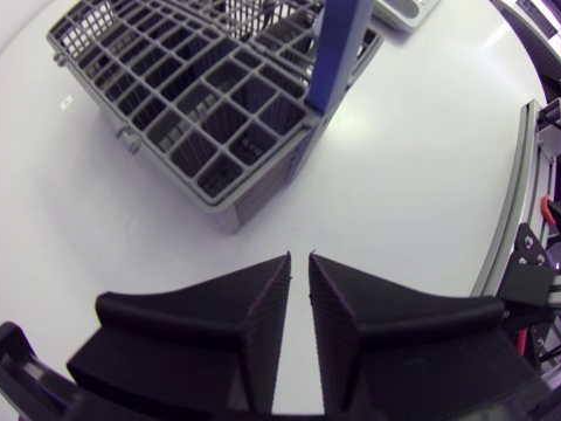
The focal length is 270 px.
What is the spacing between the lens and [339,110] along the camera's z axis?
0.25m

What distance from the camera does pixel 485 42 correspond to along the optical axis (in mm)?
335

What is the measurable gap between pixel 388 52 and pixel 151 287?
1.241 ft

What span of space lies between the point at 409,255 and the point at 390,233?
3.0 cm

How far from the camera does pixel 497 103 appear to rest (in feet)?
0.97

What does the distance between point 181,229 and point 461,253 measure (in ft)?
0.92

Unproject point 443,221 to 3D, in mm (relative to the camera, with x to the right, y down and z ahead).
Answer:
(171, 14, 241)

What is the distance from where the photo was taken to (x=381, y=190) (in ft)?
0.79

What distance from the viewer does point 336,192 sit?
0.23 meters

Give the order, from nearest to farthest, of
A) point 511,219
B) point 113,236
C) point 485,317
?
point 485,317 < point 113,236 < point 511,219

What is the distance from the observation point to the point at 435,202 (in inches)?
9.62

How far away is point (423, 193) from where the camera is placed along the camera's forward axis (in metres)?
0.24

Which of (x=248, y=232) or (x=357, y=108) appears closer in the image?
(x=248, y=232)

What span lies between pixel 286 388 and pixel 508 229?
294mm

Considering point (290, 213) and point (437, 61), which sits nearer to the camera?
point (290, 213)

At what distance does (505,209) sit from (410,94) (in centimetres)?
19.5

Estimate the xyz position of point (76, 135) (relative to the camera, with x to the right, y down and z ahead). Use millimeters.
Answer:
(-225, -76, 218)

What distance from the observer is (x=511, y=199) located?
9.63 inches

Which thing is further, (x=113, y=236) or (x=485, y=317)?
(x=113, y=236)

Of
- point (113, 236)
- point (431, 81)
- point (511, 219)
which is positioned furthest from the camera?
point (431, 81)

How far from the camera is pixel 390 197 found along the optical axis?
24.0cm

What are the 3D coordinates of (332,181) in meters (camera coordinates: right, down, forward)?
(0.047, -0.026, 0.236)

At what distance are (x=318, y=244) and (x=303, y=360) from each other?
4.10 inches
